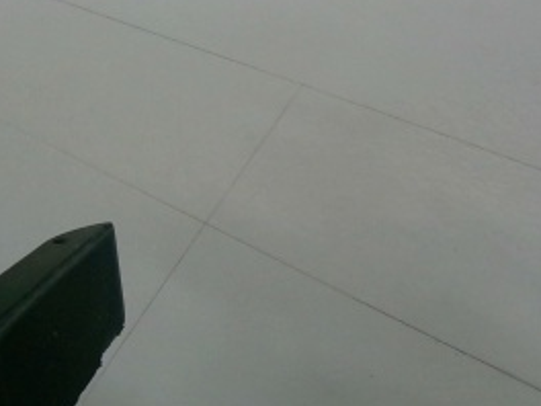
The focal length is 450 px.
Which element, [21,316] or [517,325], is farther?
[517,325]

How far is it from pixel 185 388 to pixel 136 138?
0.429ft

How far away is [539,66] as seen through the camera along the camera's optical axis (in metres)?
0.223

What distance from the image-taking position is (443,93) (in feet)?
0.737

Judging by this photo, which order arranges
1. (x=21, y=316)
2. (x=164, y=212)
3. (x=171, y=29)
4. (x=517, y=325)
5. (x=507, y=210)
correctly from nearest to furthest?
1. (x=21, y=316)
2. (x=517, y=325)
3. (x=507, y=210)
4. (x=164, y=212)
5. (x=171, y=29)

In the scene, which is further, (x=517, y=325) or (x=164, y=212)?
(x=164, y=212)

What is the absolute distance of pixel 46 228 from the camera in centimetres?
22.2

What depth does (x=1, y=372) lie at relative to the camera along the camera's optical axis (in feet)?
0.199

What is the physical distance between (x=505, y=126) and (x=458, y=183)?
4.1 centimetres

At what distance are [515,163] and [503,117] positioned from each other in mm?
26

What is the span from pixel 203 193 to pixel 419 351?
0.120m

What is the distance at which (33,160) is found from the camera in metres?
0.243

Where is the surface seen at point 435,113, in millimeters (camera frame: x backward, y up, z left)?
(-219, 44, -83)

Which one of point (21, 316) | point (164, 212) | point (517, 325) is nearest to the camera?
point (21, 316)

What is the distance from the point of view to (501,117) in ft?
0.697

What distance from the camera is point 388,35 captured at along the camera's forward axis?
0.817ft

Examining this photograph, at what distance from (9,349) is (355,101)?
7.86 inches

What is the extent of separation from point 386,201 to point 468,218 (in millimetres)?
36

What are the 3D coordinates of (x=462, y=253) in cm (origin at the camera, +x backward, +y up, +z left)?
(-18.4, -2.1, -8.1)

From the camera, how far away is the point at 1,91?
273 mm

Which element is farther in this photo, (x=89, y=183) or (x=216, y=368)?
(x=89, y=183)

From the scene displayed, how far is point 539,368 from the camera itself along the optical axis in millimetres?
159

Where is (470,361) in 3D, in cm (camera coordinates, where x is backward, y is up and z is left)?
(-16.4, -6.1, -7.6)
